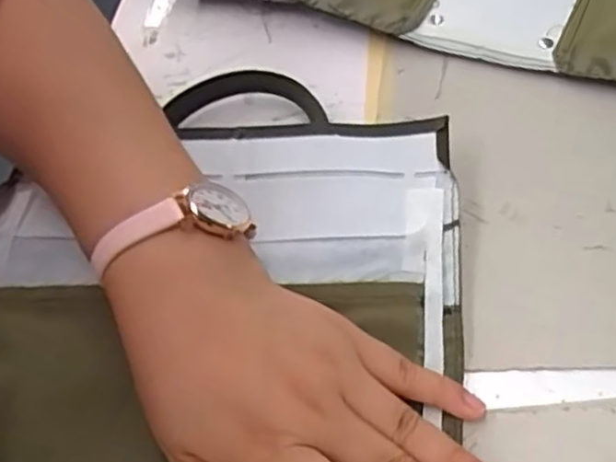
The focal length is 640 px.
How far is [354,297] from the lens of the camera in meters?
0.30

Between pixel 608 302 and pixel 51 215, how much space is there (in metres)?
0.28

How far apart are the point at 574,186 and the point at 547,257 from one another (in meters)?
0.05

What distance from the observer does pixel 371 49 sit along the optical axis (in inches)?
16.48

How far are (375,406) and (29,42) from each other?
21.6 centimetres

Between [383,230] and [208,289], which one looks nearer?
[208,289]

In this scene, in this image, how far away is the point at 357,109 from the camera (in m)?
0.40

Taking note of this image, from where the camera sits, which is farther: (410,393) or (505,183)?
(505,183)

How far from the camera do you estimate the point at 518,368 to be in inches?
10.60

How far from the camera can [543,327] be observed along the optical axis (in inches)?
10.95

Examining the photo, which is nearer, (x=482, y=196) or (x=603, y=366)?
(x=603, y=366)

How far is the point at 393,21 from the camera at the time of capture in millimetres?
419

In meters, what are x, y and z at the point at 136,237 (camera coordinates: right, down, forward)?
(-0.063, 0.003, 0.277)

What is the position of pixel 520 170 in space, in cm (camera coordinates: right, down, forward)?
(11.4, -3.3, 33.0)

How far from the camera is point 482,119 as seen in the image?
35.8 cm

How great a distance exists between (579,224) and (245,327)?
0.565 ft

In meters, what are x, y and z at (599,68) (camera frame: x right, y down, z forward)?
(0.172, -0.096, 0.354)

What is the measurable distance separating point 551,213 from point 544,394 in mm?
100

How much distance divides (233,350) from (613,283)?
0.17m

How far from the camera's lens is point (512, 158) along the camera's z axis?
33.5cm

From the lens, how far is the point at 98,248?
285 millimetres
